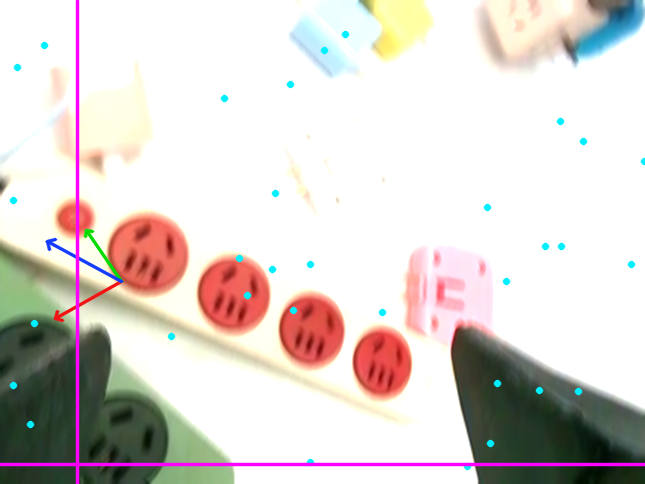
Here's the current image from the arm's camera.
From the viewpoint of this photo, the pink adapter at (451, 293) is 14 inches away.
